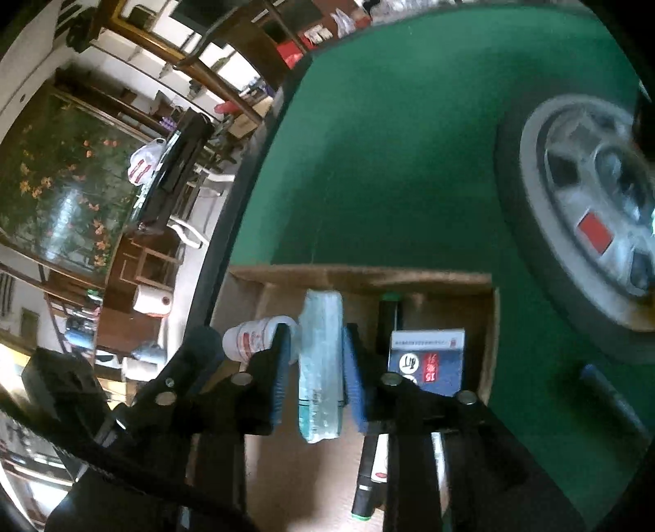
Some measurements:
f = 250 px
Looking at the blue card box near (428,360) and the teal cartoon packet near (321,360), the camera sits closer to the blue card box.
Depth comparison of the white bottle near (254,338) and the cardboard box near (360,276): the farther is the white bottle.
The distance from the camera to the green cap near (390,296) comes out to 5.5 inches.
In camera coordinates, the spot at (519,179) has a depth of 4.4 inches.
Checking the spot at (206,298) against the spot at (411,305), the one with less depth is the spot at (411,305).
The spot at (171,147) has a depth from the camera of 46.4 inches.
